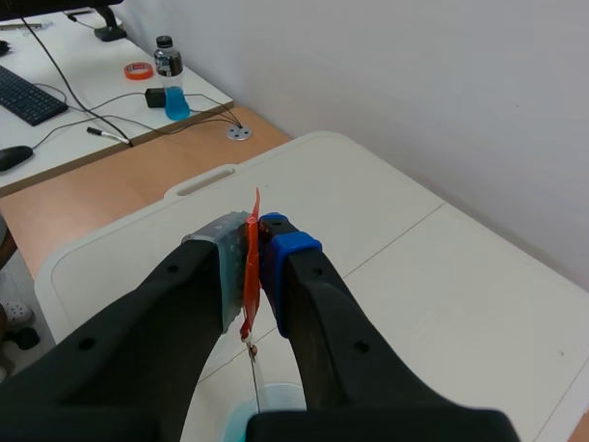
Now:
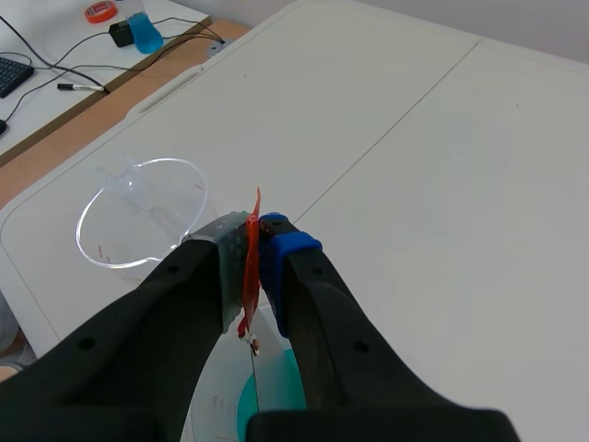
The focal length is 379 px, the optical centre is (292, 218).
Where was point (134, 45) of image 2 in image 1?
[163, 110]
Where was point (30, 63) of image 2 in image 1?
[65, 100]
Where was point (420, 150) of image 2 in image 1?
[389, 280]
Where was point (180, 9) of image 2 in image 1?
[210, 88]
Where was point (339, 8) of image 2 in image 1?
[347, 147]
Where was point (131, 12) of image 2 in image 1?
[170, 83]
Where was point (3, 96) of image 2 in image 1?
[34, 125]
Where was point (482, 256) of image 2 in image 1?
[418, 370]
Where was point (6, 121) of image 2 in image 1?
[33, 148]
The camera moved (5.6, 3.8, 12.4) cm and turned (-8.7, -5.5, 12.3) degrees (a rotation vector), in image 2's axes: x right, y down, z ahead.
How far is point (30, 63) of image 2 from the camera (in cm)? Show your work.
In image 1: (65, 100)
Lens distortion: small
With the camera's turn undone = (65, 100) rotated by (8.7, 5.5, -12.3) degrees = (77, 91)
Shift in x = 77 − 30 = 47 px
Pixels from centre = 77 − 292 = -215 px
Depth = (focal length × move right − pixels from centre × move ahead) ÷ shift = (379 × 5.6 − (-215) × 12.4) ÷ 47 = (2122.4 − (-2666)) ÷ 47 = 4788.4 ÷ 47 = 101.9 cm
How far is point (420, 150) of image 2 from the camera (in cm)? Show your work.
In image 1: (389, 280)
Lens distortion: small
With the camera's turn undone = (389, 280) rotated by (8.7, 5.5, -12.3) degrees = (433, 197)
Shift in y = 197 − 150 = 47 px
Pixels from centre = 197 − 218 = -21 px
Depth = (focal length × move down − pixels from centre × move ahead) ÷ shift = (379 × 3.8 − (-21) × 12.4) ÷ 47 = (1440.2 − (-260.4)) ÷ 47 = 1700.6 ÷ 47 = 36.2 cm
